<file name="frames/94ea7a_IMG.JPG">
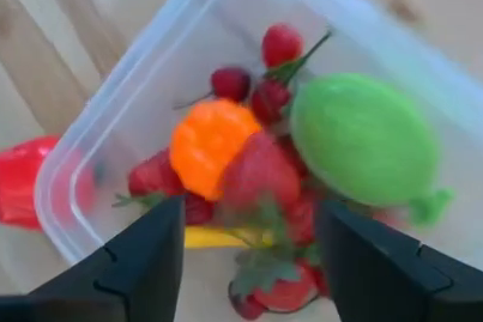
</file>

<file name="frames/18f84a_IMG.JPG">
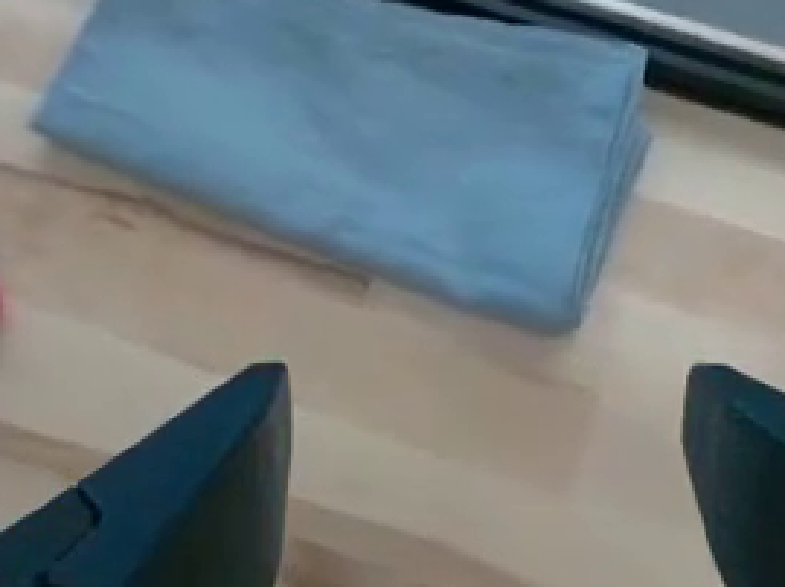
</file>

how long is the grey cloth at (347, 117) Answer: 24.3 cm
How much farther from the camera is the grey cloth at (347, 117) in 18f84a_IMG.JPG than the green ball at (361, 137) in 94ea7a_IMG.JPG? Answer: 24.2 cm
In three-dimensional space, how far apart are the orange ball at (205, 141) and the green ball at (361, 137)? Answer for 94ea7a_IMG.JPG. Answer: 7.4 cm
